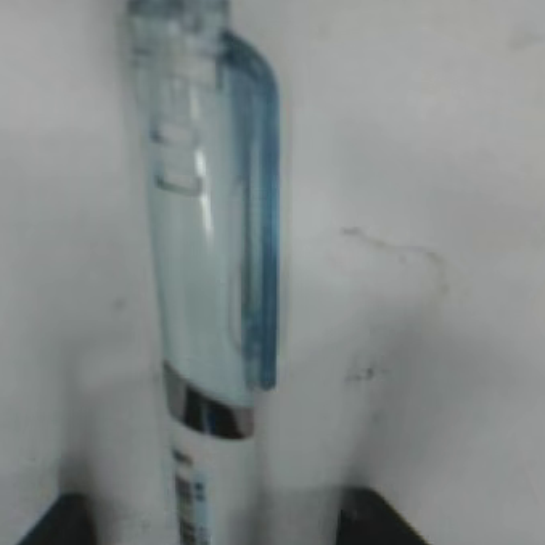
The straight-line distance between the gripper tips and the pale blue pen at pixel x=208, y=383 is 3.1 cm.
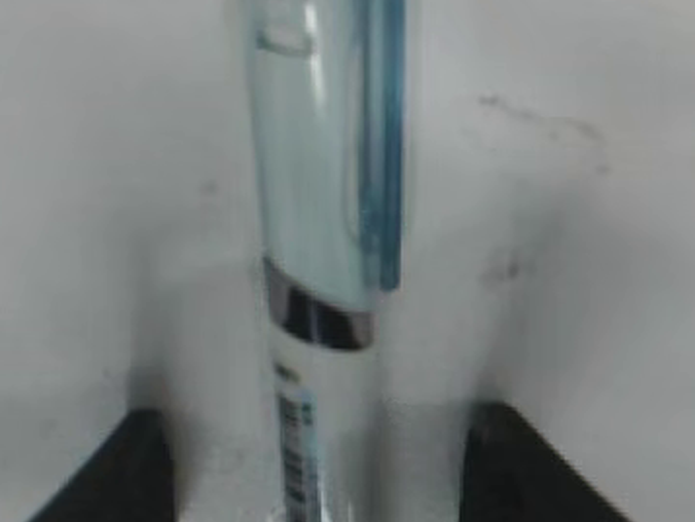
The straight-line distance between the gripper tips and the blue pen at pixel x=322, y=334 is 2.6 cm.
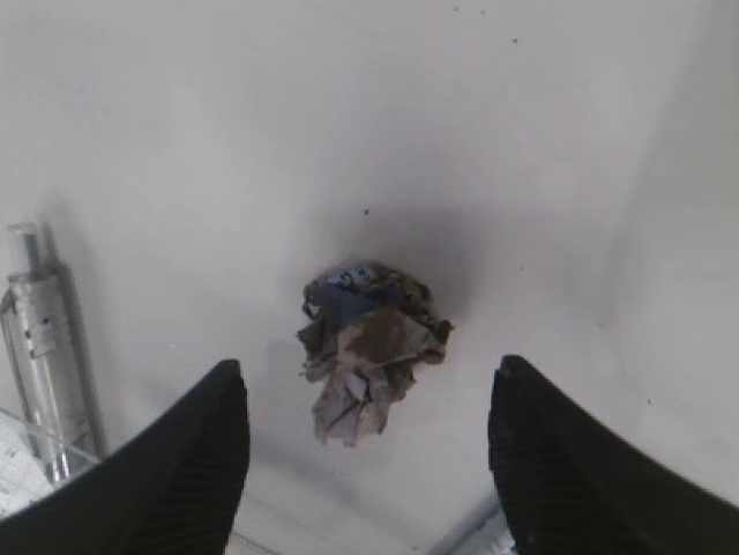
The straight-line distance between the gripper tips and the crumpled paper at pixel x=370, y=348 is 0.6 cm.
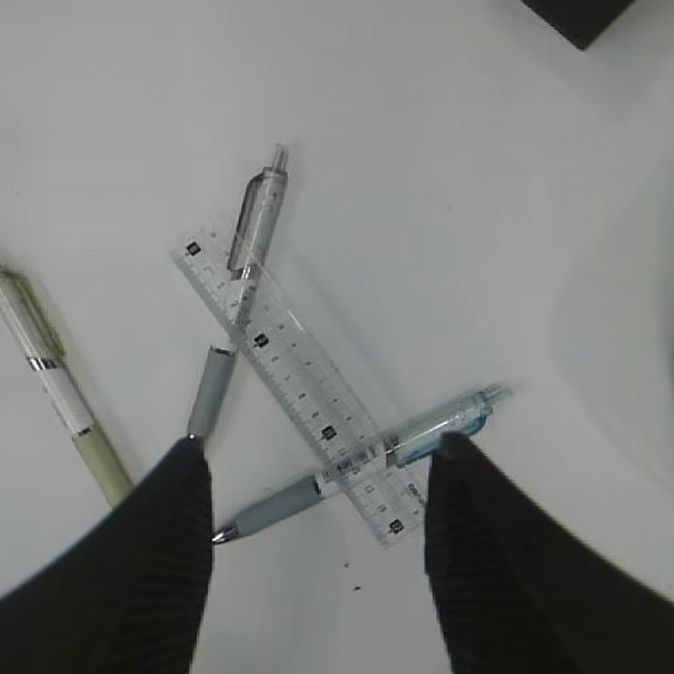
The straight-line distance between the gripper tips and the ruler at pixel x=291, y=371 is 18.5 cm.
